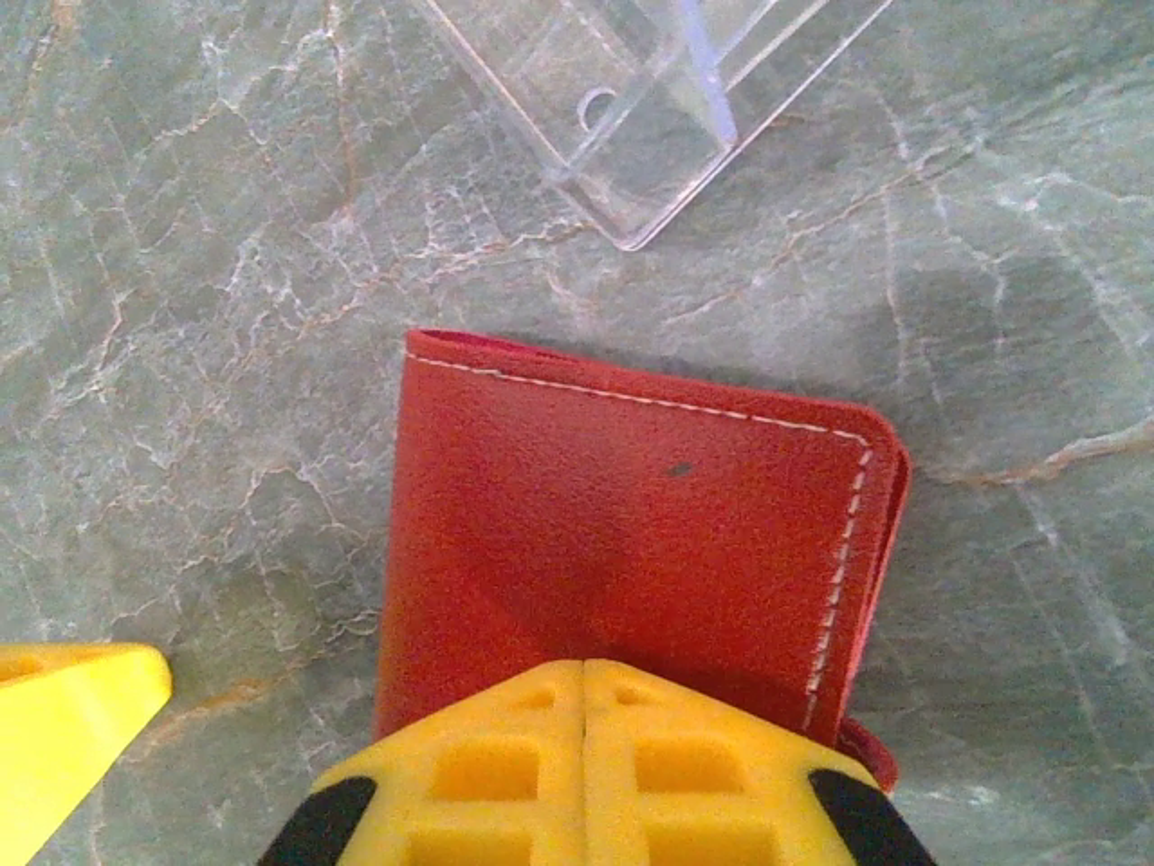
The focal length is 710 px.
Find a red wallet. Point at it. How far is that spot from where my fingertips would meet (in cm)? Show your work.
Where the fingertips would meet: at (587, 692), depth ~ 9.3 cm
Red wallet: at (687, 531), depth ~ 9.3 cm
Ahead = object depth - fingertip depth = 9.3 - 9.3 = 0.0 cm
Right of the fingertips ~ 1.3 cm
Down from the fingertips ~ -2.1 cm
Total distance = sqrt(ahead**2 + right**2 + down**2) = sqrt(0.0**2 + 1.3**2 + (-2.1)**2) = 2.5 cm
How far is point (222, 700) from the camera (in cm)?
16.5
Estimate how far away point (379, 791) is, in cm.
6.2
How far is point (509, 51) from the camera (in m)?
0.115
